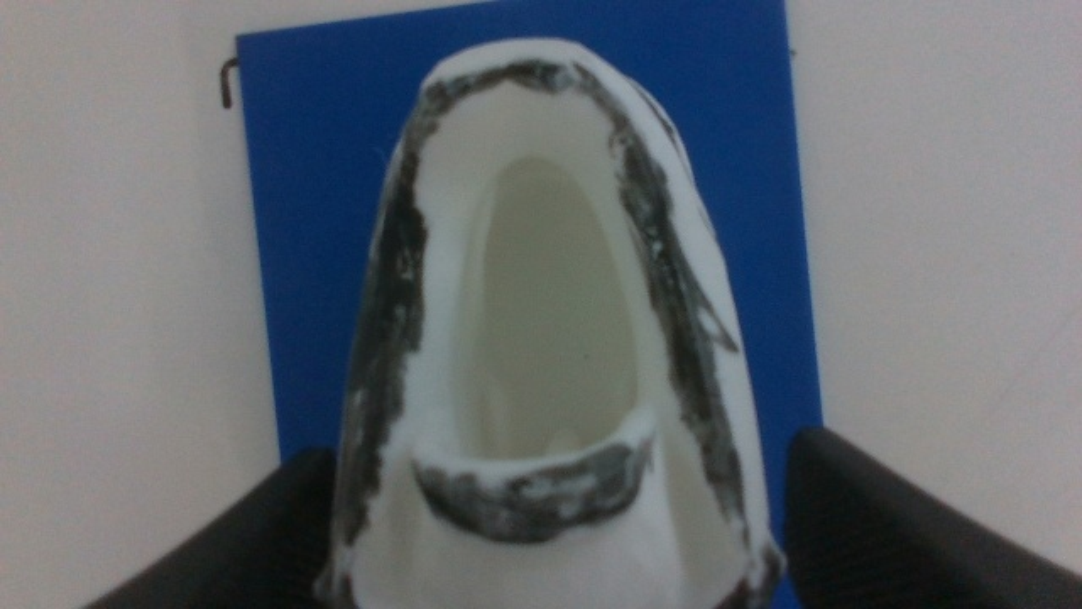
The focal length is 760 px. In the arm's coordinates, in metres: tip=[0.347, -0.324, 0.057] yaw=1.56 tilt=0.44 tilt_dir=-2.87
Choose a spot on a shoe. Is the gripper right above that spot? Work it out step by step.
Shoe: at (541, 322)
Spot straight below the gripper: (565, 504)
Offset right in the picture ≈ -0.002 m
Offset up in the picture ≈ 0.029 m
Picture right, in the arm's axes = (cos(yaw), sin(yaw)) = (cos(1.56), sin(1.56)) = (0.011, 1.000)
Picture up, in the arm's axes = (-sin(yaw), cos(yaw)) = (-1.000, 0.011)
Move = offset right × picture right + offset up × picture up = -0.002 × (0.011, 1.000) + 0.029 × (-1.000, 0.011) = (-0.029, -0.002) m
Goal = tip + move = (0.347, -0.324) + (-0.029, -0.002) = (0.318, -0.326) m
Distance to move = √((-0.029)² + (-0.002)²) = 0.029 m
Lined up (within 0.02 m)? 0.029 ≥ 0.02, so no
